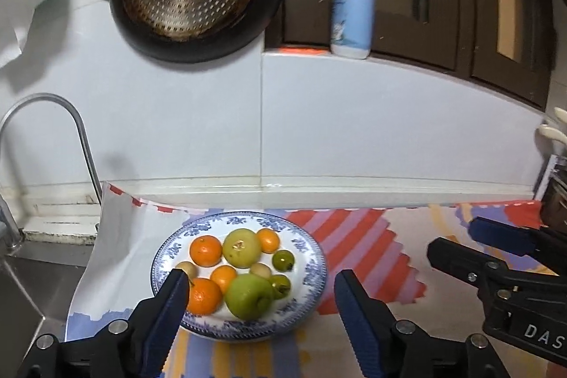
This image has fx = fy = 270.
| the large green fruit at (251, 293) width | 47 millimetres |
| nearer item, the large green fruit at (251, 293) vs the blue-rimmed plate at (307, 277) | The large green fruit |
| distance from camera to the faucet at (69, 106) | 242 millimetres |
